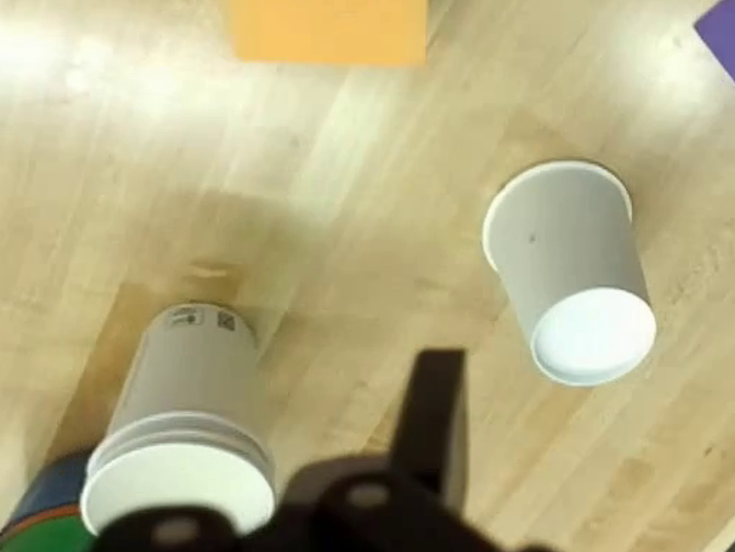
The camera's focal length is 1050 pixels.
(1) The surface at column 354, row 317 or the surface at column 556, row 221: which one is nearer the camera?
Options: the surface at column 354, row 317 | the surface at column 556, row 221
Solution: the surface at column 556, row 221
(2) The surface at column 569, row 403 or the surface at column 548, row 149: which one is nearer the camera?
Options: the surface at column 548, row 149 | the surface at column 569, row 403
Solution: the surface at column 548, row 149
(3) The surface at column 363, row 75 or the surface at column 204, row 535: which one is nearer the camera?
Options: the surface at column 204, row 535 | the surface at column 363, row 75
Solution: the surface at column 204, row 535
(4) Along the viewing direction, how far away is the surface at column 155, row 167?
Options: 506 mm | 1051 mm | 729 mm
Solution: 506 mm
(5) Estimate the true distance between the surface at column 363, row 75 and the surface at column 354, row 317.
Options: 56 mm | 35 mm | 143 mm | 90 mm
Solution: 143 mm
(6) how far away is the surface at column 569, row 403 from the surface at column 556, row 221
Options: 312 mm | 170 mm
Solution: 170 mm
